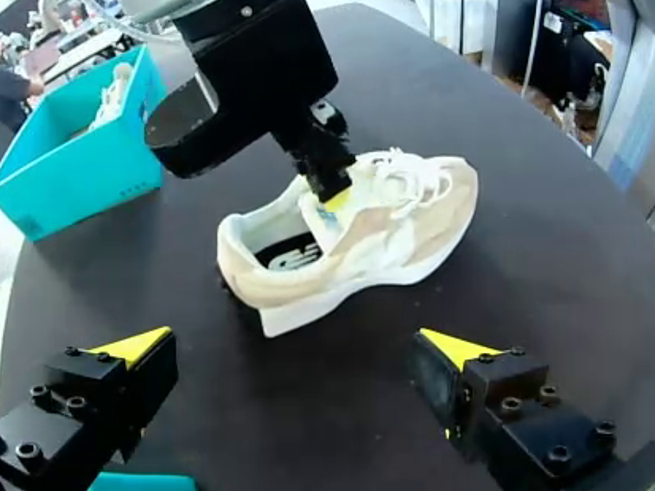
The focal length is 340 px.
> Estimate the camera's range to the shoe located at (348, 236). Reply in plain English.
Roughly 262 millimeters from the viewpoint.
> I'd like to know which is nearer the camera: the spot at pixel (284, 243) or the spot at pixel (167, 203). Reply in plain English.
the spot at pixel (284, 243)
> 100 millimeters — is the spot at pixel (557, 298) closer than that to the camera? Reply YES or NO.
NO
